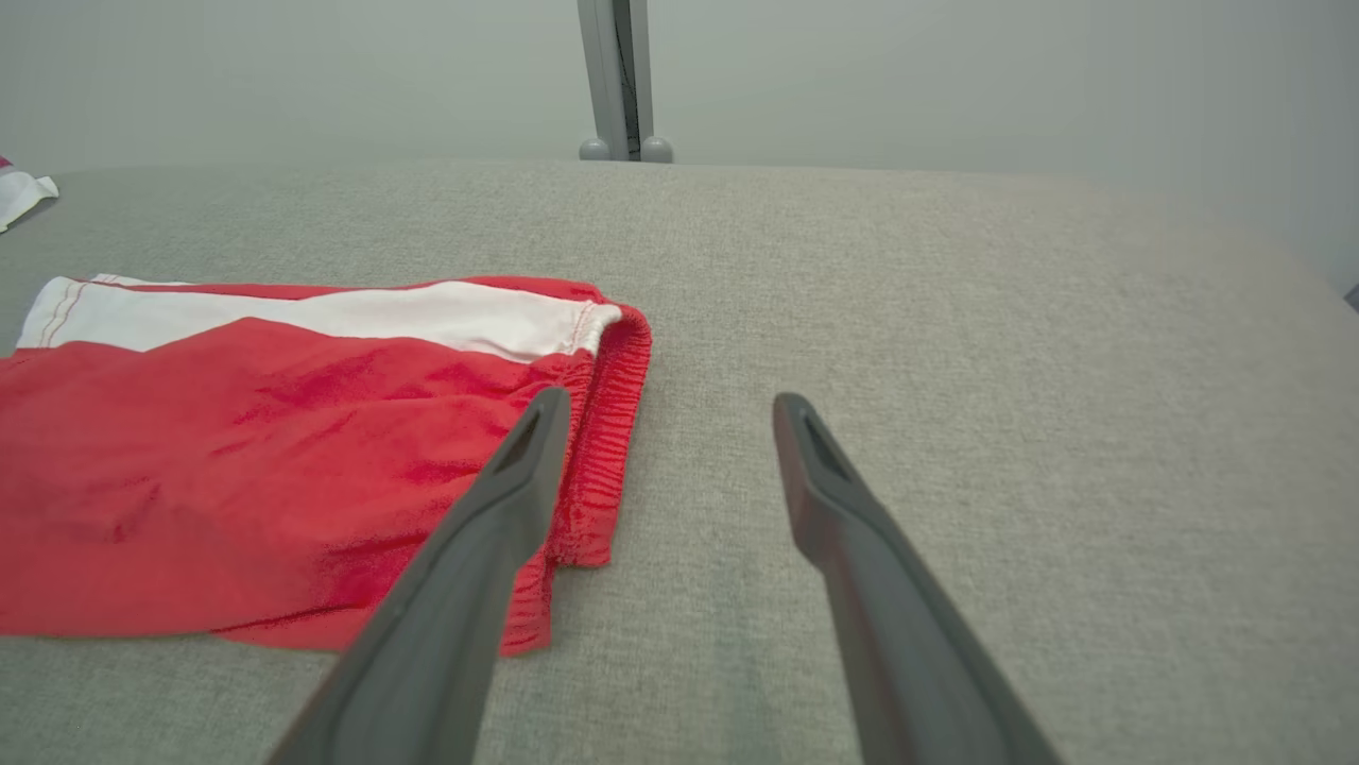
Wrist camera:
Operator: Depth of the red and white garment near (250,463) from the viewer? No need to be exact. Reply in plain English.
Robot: The red and white garment near (250,463) sits about 165 millimetres away.
